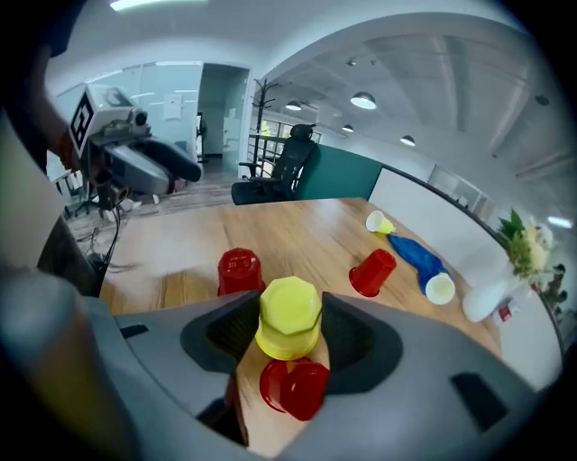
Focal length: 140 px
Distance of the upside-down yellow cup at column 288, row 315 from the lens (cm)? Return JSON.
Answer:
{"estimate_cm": 8.6}
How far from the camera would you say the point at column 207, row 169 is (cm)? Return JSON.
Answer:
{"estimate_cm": 313.7}
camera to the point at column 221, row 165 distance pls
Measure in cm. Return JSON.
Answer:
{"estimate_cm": 362.9}
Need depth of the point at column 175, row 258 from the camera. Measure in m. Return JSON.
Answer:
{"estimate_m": 0.205}
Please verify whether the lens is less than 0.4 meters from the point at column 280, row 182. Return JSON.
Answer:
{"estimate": false}
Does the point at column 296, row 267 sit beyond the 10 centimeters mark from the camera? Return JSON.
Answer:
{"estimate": true}
